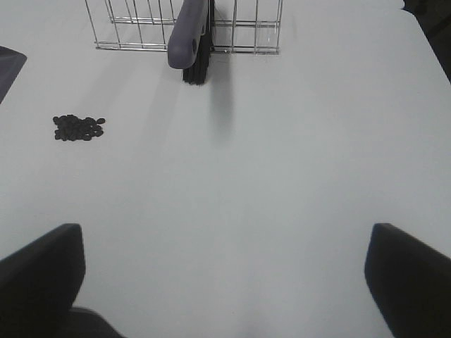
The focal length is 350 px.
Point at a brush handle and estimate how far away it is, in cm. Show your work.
Pixel: (190, 27)
Edge pixels: (173, 28), (200, 37)
Size in the image = √((200 - 173)² + (37 - 28)²) = 28 px
Actual size ≈ 2.9 cm
Distance from the camera = focal length · actual size / size in the image = 350 · 2.9 / 28 = 36.2 cm
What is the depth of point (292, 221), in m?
0.384
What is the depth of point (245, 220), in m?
0.384
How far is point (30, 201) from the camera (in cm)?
39.9
